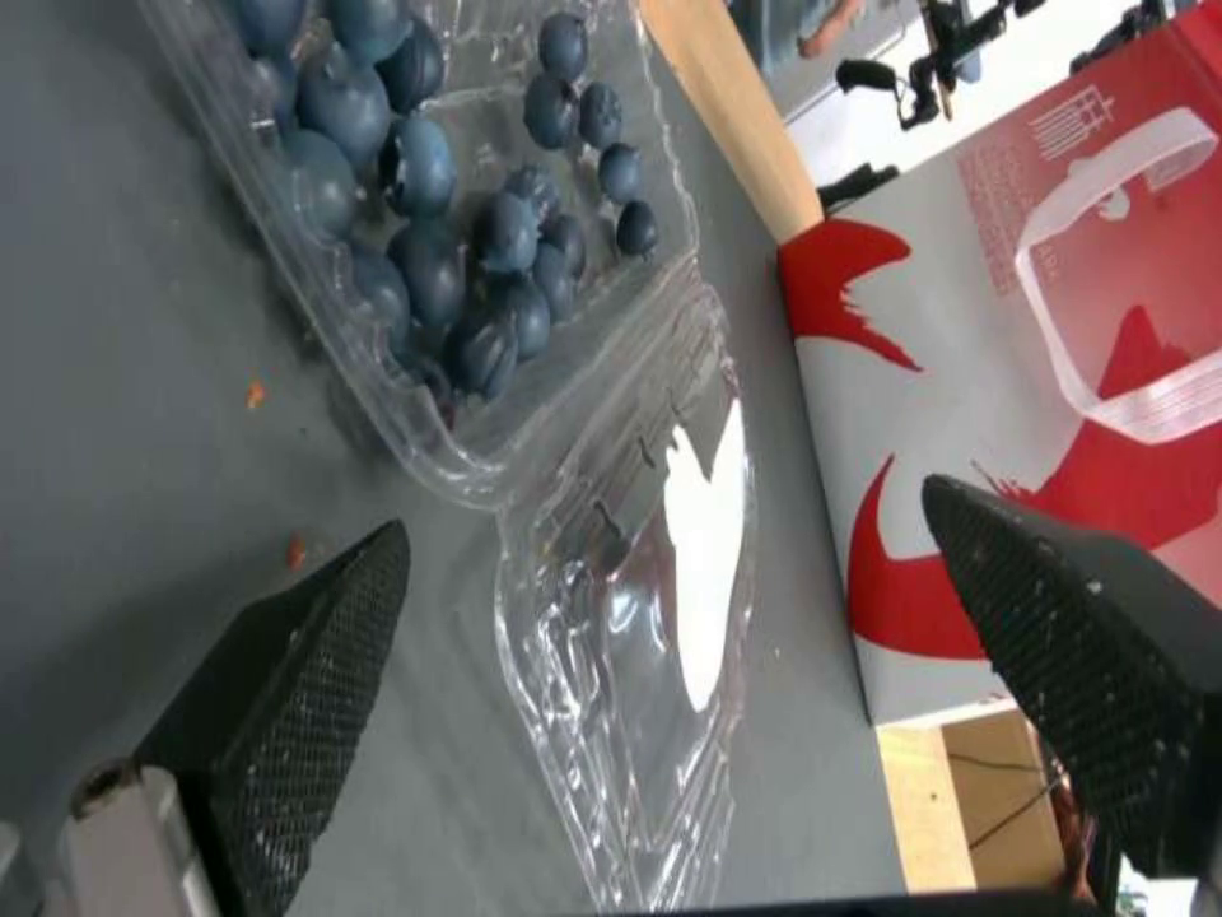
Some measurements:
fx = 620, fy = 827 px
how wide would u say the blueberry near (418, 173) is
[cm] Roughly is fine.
2 centimetres
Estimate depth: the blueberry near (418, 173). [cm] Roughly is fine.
15 centimetres
